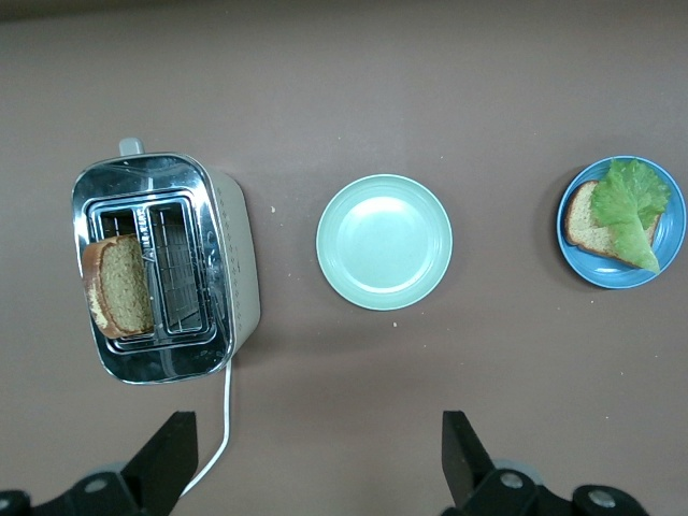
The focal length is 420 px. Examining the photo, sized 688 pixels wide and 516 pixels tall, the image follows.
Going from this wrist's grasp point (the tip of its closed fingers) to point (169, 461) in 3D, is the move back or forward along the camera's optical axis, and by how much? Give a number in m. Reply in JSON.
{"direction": "back", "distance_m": 0.037}

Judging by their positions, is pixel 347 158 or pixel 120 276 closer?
pixel 120 276

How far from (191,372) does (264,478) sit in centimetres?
30.5

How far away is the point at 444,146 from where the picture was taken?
0.62m

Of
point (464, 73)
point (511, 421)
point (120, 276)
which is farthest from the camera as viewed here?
point (511, 421)

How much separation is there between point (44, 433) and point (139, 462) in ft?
2.28

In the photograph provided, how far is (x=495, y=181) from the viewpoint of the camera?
2.059 ft

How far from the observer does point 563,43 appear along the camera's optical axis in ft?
2.01

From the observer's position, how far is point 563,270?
0.64m

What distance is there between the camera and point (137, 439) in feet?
2.11

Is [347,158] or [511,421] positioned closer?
[347,158]

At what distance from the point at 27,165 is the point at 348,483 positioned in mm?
686

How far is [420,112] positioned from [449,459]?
56.3 cm

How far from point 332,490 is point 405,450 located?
0.13m

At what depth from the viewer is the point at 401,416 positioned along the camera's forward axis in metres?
0.65

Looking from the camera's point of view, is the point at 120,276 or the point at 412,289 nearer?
the point at 120,276

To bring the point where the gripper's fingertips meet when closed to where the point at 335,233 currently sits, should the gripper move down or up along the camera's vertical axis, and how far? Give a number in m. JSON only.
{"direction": "up", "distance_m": 0.105}

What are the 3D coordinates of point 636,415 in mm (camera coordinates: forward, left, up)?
(665, -466, -246)

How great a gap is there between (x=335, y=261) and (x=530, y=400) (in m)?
0.38

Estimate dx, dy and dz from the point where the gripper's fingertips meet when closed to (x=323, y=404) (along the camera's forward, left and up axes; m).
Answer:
(0.484, 0.028, -0.159)

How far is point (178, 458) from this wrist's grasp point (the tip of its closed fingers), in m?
0.05

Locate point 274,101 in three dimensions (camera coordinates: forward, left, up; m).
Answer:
(0.608, 0.107, 0.236)

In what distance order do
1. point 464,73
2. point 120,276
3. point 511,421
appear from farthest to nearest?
point 511,421 > point 464,73 > point 120,276

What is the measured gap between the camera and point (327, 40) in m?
0.60

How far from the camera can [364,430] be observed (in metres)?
0.65

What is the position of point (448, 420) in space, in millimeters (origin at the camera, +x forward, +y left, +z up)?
(143, -35, -54)

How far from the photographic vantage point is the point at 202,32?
597mm
